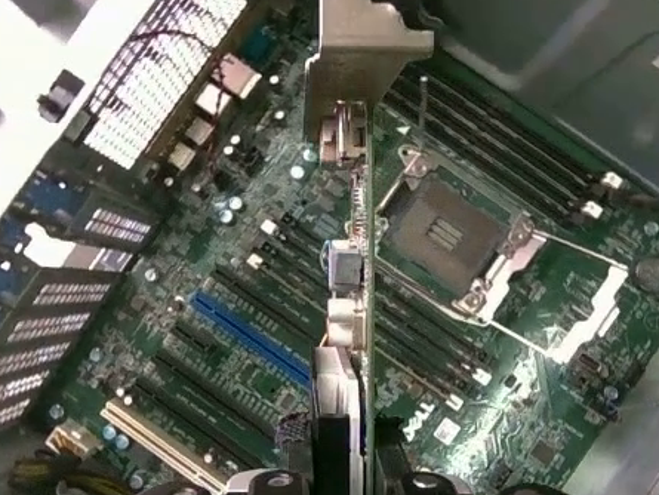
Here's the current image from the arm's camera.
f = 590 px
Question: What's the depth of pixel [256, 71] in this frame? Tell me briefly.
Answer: Roughly 353 mm from the viewpoint.

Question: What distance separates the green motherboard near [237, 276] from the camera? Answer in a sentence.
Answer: It's roughly 346 mm from the lens.

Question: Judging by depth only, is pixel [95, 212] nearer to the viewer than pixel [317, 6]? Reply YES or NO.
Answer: YES

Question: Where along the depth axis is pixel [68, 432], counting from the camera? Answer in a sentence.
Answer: I'd estimate 319 mm.

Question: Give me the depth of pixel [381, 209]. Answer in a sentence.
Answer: I'd say 346 mm.

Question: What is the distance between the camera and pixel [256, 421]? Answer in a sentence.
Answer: I'd say 338 mm.

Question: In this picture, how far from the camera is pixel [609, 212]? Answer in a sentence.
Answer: It's roughly 351 mm from the lens.

